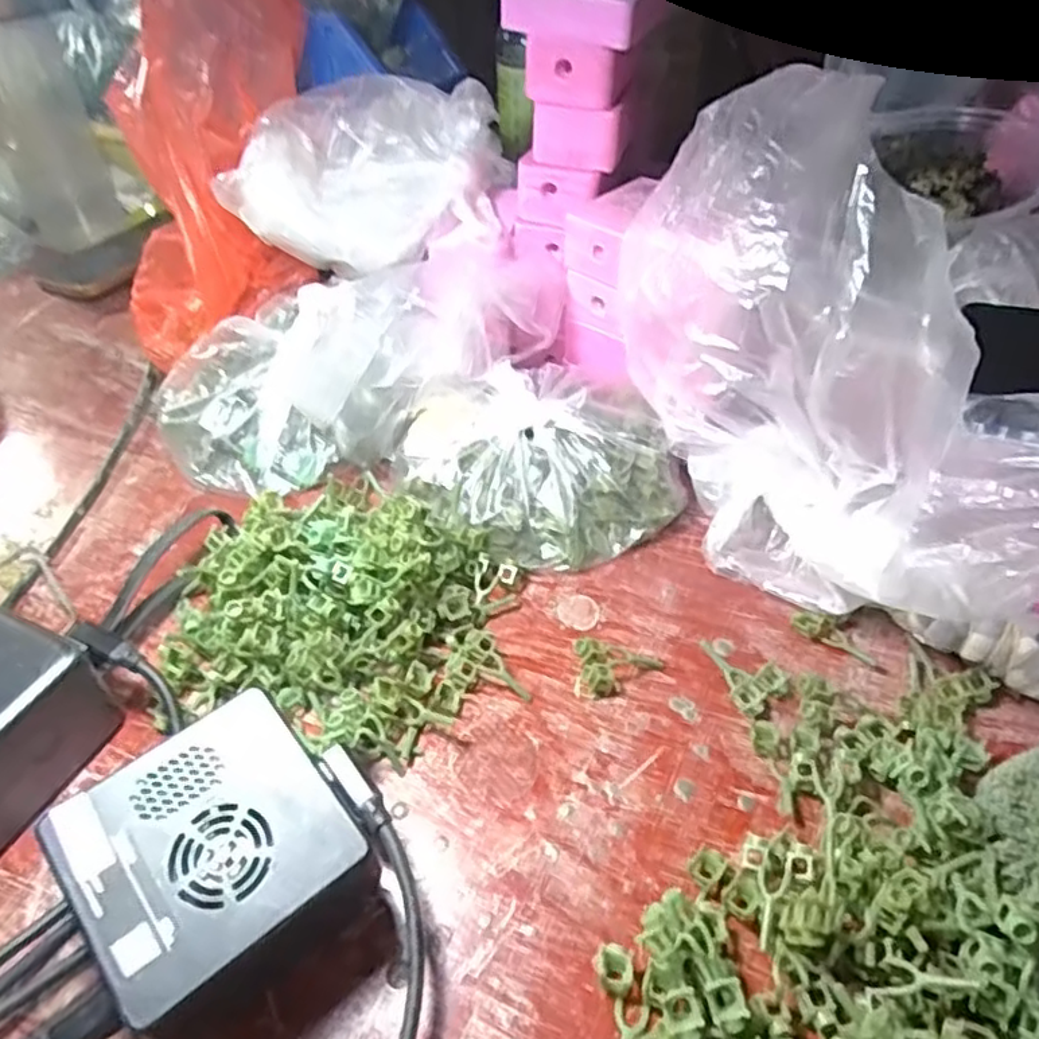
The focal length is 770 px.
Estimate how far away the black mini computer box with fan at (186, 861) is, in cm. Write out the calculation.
Edges: (85, 940), (333, 788)
Physical size ≈ 9.4 cm
Size in the image = sqrt((333 - 85)^2 + (940 - 788)^2) = 291 px
Depth = focal length * physical size / size in the image = 770 * 9.4 / 291 = 24.9 cm
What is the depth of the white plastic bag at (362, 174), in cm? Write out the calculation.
Edges: (216, 201), (495, 111)
Physical size ≈ 16.8 cm
Size in the image = sqrt((495 - 216)^2 + (201 - 111)^2) = 293 px
Depth = focal length * physical size / size in the image = 770 * 16.8 / 293 = 44.2 cm
